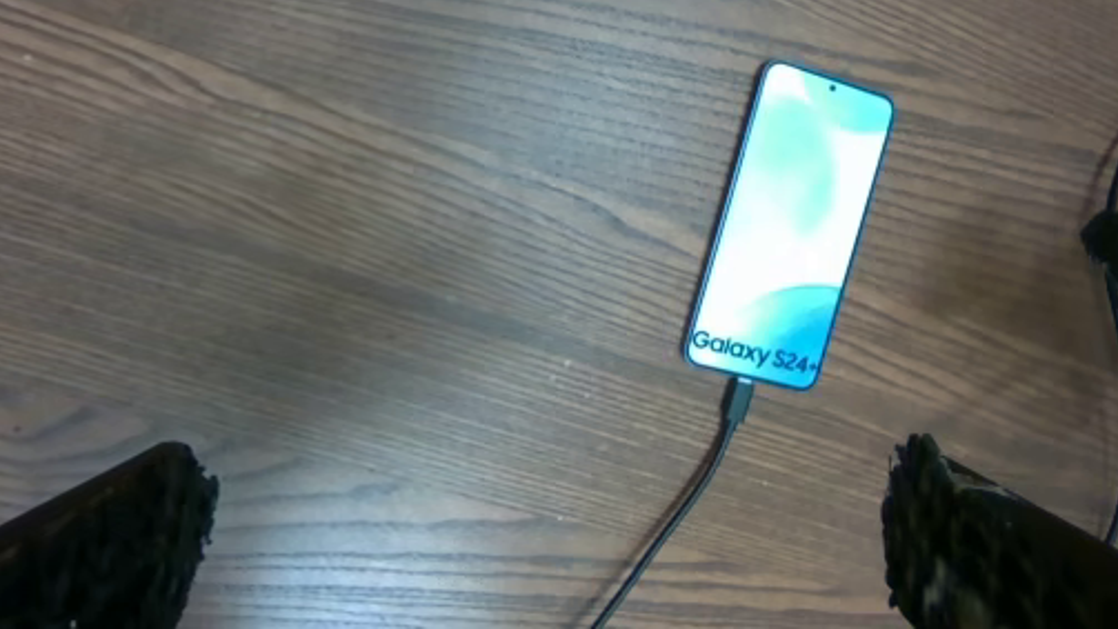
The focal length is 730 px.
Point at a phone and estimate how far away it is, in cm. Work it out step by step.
Pixel: (819, 121)
Edge pixels: (747, 377), (832, 78)
Size in pixels = sqrt((832 - 747)**2 + (377 - 78)**2) = 311 px
Actual size ~ 15.7 cm
Distance from the camera = focal length * actual size / size in pixels = 730 * 15.7 / 311 = 36.9 cm
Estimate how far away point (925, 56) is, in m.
0.379
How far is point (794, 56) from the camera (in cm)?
36.5
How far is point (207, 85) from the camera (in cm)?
31.6
